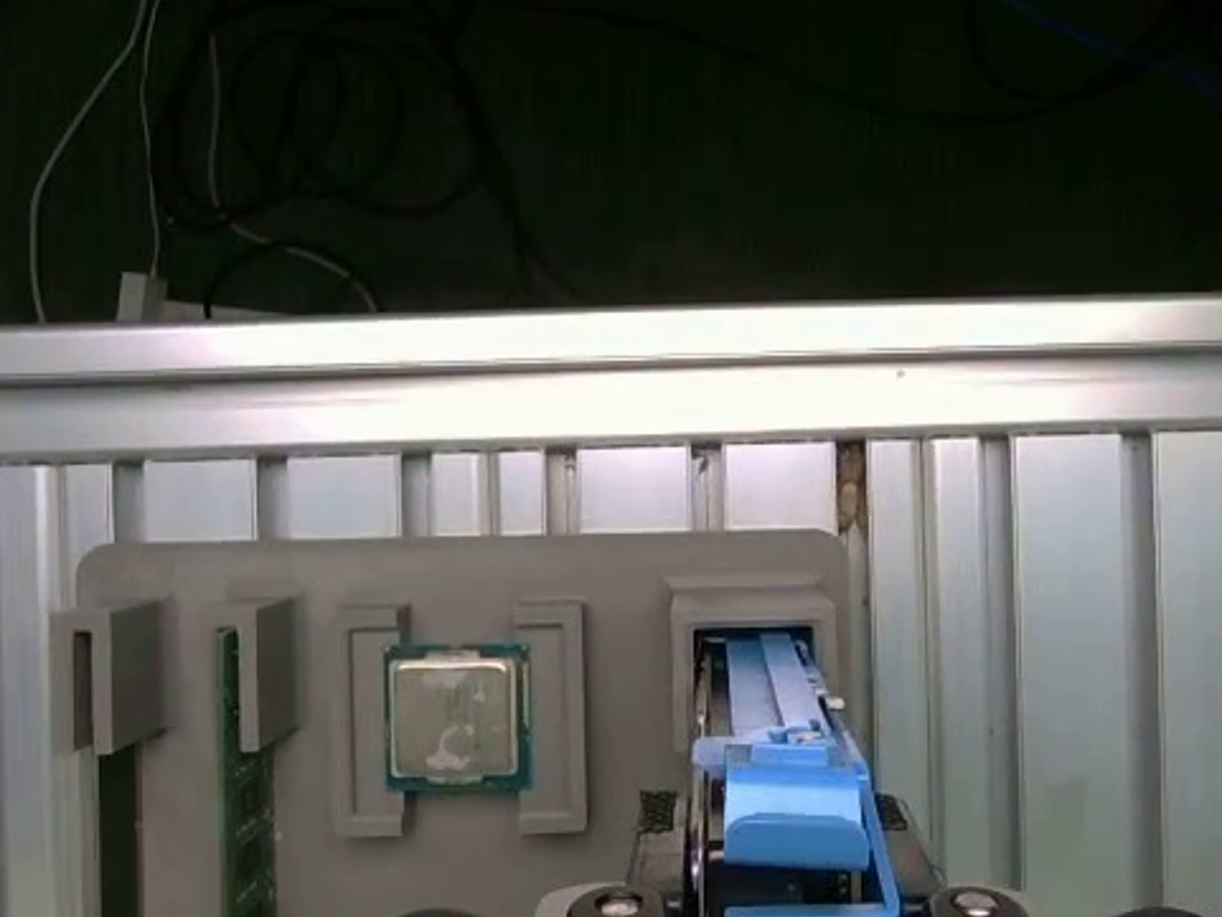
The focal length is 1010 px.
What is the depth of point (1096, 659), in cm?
28.0
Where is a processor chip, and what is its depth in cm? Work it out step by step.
Location: (456, 702)
Opposite edges: (457, 649), (457, 791)
Apparent span = 791 − 649 = 142 px
True span ≈ 3.7 cm
Distance from the camera = focal length × true span / apparent span = 1010 × 3.7 / 142 = 26.3 cm
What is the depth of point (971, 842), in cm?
27.9
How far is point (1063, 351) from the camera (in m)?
0.280
